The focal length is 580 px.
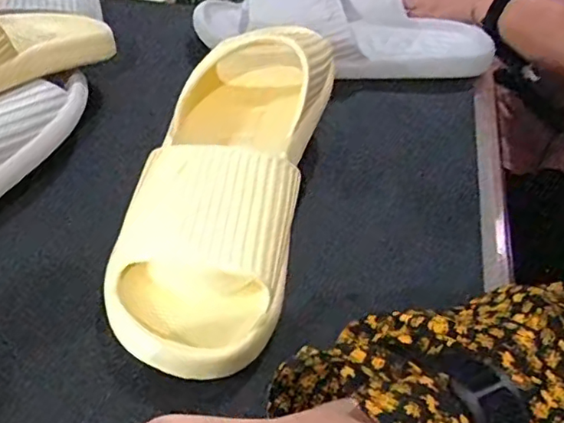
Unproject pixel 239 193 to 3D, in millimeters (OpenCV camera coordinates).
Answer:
(-24, -10, 328)

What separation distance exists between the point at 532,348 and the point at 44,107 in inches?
13.57

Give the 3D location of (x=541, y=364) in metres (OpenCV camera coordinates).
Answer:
(0.112, 0.066, 0.251)

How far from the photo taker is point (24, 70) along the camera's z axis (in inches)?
16.00

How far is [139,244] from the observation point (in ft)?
1.088

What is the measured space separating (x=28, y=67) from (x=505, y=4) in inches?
22.03

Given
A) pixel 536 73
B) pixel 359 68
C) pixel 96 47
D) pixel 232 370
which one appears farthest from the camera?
pixel 536 73

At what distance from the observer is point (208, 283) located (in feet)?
1.039

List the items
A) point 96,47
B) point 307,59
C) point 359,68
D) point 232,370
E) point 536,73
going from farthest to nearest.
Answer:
1. point 536,73
2. point 359,68
3. point 96,47
4. point 307,59
5. point 232,370

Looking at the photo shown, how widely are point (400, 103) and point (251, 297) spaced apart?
0.274m

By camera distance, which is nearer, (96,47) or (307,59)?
(307,59)

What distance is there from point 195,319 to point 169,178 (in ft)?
0.284

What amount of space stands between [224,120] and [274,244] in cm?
12.4

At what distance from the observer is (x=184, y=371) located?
0.296m

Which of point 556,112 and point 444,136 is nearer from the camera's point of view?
point 444,136

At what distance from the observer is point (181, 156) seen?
0.354 meters

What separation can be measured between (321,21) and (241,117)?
16.5cm

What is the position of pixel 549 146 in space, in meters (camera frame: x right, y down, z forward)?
(0.381, -0.092, 0.829)

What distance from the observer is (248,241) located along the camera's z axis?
1.051ft

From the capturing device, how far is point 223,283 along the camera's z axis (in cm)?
31.6

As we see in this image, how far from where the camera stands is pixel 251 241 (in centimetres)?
32.0

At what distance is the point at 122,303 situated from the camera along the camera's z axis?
32.0 cm

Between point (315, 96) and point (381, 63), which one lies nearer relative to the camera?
point (315, 96)
